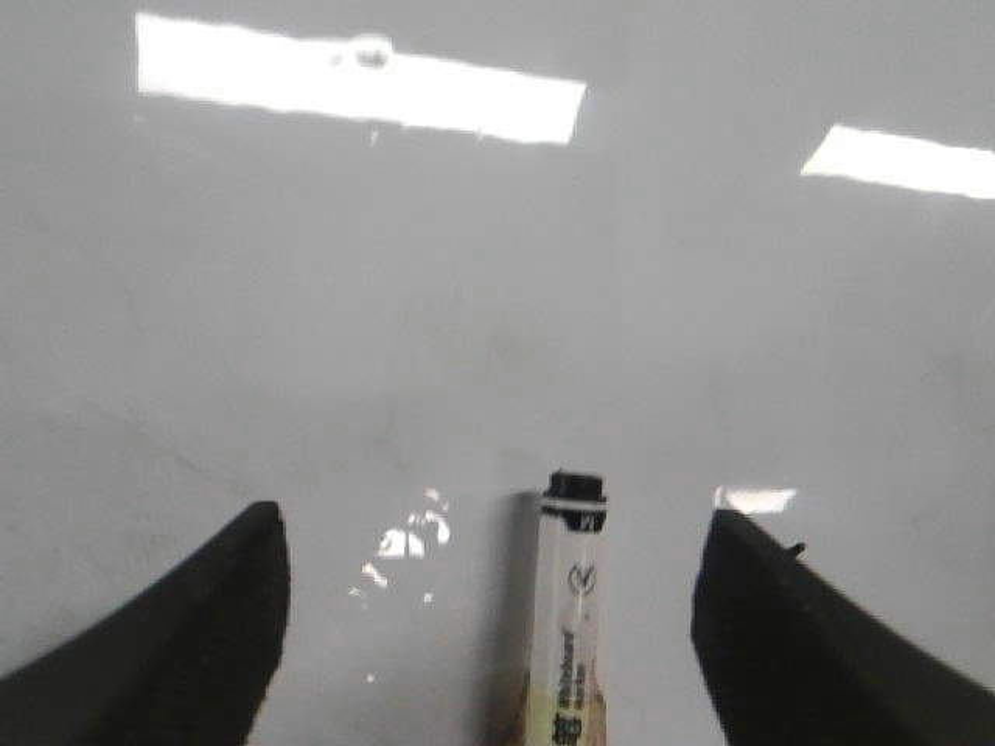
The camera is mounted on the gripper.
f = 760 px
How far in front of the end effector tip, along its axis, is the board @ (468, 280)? Looking down the gripper's axis, the fingertips are behind the board @ (468, 280) by 9 cm.
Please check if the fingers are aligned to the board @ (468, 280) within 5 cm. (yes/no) yes
